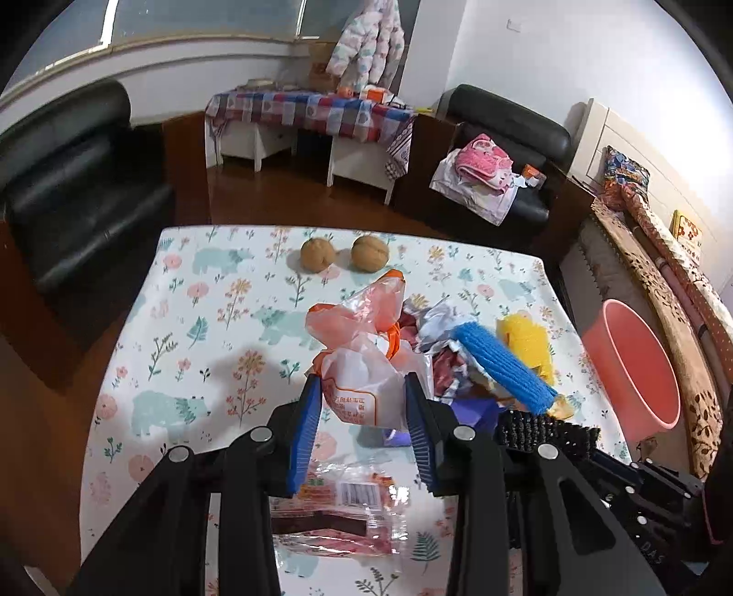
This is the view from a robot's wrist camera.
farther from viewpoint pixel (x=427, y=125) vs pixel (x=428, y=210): pixel (x=428, y=210)
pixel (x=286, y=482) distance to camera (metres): 0.06
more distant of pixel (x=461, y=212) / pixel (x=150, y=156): pixel (x=461, y=212)
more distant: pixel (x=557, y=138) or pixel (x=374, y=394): pixel (x=557, y=138)
